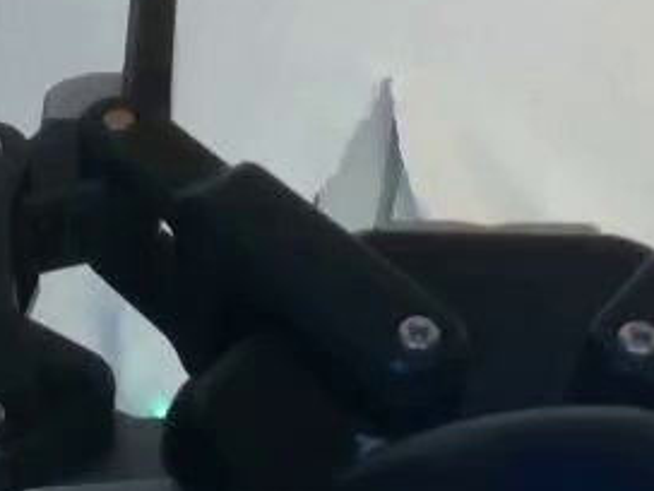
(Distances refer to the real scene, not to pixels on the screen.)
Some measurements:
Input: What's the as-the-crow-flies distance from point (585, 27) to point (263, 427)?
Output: 564 millimeters
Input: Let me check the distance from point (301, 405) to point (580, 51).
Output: 569 millimeters
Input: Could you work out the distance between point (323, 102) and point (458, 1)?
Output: 86 millimeters
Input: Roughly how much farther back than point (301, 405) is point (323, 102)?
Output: 568 millimeters
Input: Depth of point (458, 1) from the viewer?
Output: 662 millimeters
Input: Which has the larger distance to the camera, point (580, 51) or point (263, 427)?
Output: Point (580, 51)
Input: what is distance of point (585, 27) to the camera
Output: 675 millimeters
